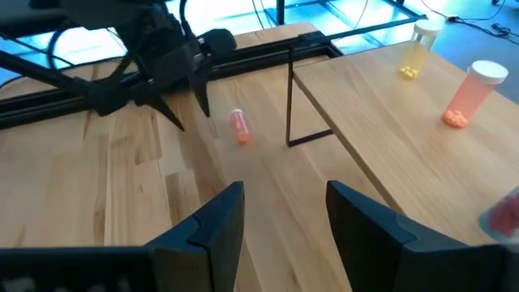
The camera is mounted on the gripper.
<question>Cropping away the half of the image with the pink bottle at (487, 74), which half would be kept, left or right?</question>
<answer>left</answer>
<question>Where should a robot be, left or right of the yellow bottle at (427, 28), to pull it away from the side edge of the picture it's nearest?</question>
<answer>left</answer>
